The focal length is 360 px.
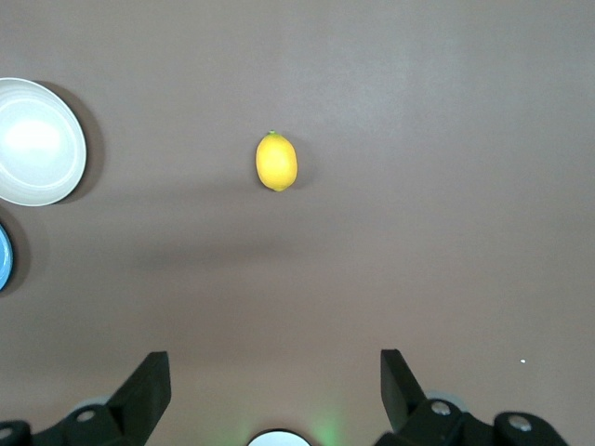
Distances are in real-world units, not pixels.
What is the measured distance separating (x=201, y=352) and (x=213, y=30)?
1.822ft

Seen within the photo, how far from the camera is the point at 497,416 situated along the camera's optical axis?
100 millimetres

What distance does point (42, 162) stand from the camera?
23.13 inches

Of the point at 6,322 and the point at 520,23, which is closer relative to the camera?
the point at 520,23

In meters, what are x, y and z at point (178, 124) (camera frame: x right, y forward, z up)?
(-0.195, 0.578, 0.162)

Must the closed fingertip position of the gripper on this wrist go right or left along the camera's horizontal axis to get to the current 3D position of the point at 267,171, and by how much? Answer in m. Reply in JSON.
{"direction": "left", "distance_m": 0.038}

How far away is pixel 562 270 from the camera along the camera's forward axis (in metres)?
0.624

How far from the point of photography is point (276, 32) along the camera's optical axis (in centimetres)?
54.2

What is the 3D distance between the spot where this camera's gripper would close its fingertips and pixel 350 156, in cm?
46.4

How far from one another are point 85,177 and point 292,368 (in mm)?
499

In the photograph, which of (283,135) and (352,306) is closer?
(283,135)

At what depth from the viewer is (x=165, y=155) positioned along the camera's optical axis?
590mm

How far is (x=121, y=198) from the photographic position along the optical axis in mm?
609

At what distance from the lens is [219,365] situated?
680mm

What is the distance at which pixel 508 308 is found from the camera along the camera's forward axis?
64.3cm

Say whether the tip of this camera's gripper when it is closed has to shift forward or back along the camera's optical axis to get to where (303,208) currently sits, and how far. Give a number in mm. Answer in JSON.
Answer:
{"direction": "forward", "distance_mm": 443}

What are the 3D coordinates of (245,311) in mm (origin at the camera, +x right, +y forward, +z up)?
(-98, 653, -158)

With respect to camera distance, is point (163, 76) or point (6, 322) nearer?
point (163, 76)

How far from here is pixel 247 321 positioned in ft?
2.157

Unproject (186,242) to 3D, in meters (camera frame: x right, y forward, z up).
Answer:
(-0.197, 0.625, -0.032)

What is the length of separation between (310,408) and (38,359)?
0.531 meters

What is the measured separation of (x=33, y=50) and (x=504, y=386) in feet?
3.278

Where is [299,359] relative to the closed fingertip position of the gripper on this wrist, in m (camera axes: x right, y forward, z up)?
(0.011, 0.510, -0.193)

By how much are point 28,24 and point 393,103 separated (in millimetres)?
574

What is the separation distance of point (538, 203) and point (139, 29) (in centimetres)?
69.7
